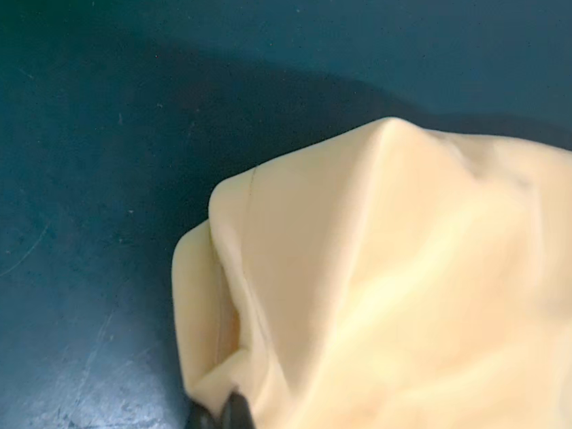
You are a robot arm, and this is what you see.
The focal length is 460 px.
farther from camera (pixel (553, 127) vs pixel (224, 82)): Pixel (553, 127)
depth to pixel (172, 377): 25.2 cm
pixel (156, 237) range from camera: 24.0 cm
estimated 3D distance, pixel (224, 82) to pixel (354, 1): 9.7 cm
Euclidean pixel (234, 39)–pixel (172, 377): 17.8 cm
